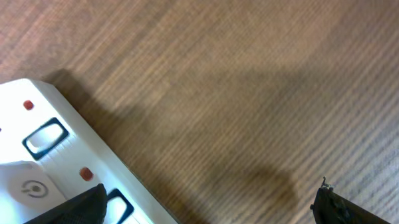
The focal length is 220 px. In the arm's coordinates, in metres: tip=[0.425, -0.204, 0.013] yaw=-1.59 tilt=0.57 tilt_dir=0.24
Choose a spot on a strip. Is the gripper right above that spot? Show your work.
Strip: pixel (40, 159)
Where the gripper would land: (217, 187)
Offset right in the picture ≈ -0.089 m
Offset up in the picture ≈ 0.015 m
Picture right, in the arm's axes = (cos(yaw), sin(yaw)) = (cos(-1.59), sin(-1.59)) = (-0.019, -1.000)
Picture up, in the arm's axes = (-sin(yaw), cos(yaw)) = (1.000, -0.019)
Move = offset right · picture right + offset up · picture up = -0.089 · (-0.019, -1.000) + 0.015 · (1.000, -0.019) = (0.017, 0.089) m
Goal = tip + move = (0.425, -0.204) + (0.017, 0.089) = (0.442, -0.115) m
Distance to move = √(0.017² + 0.089²) = 0.091 m
Lined up (within 0.02 m)? 0.091 ≥ 0.02, so no
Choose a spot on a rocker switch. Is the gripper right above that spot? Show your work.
Rocker switch: pixel (45, 135)
Where the gripper would land: (217, 187)
Offset right in the picture ≈ -0.089 m
Offset up in the picture ≈ 0.028 m
Picture right, in the arm's axes = (cos(yaw), sin(yaw)) = (cos(-1.59), sin(-1.59)) = (-0.019, -1.000)
Picture up, in the arm's axes = (-sin(yaw), cos(yaw)) = (1.000, -0.019)
Move = offset right · picture right + offset up · picture up = -0.089 · (-0.019, -1.000) + 0.028 · (1.000, -0.019) = (0.030, 0.088) m
Goal = tip + move = (0.425, -0.204) + (0.030, 0.088) = (0.455, -0.116) m
Distance to move = √(0.030² + 0.088²) = 0.093 m
Lined up (within 0.02 m)? 0.093 ≥ 0.02, so no
